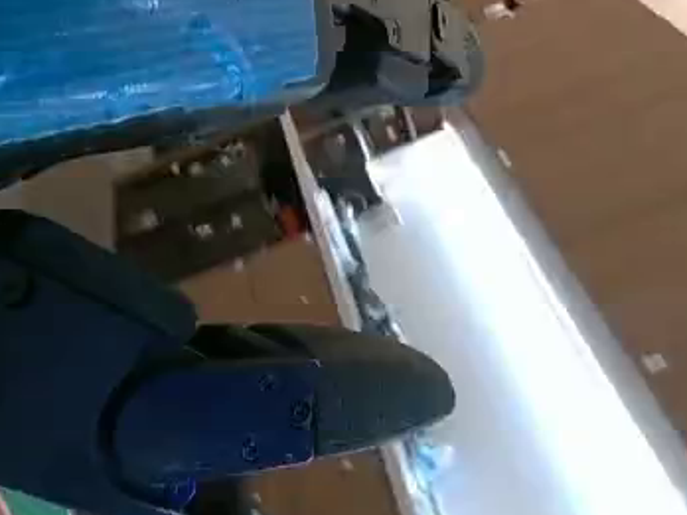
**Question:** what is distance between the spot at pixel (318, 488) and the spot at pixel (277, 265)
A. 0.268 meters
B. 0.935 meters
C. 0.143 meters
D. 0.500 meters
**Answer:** B. 0.935 meters

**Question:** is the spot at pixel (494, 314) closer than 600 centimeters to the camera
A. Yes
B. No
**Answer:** A. Yes

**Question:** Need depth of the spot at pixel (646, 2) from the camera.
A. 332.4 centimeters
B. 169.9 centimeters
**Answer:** A. 332.4 centimeters

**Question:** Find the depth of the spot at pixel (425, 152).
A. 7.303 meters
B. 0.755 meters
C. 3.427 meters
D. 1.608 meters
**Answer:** C. 3.427 meters

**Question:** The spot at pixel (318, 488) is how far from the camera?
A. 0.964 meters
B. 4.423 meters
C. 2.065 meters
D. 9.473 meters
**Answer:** C. 2.065 meters

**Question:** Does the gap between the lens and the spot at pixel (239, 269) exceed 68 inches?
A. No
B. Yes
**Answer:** B. Yes

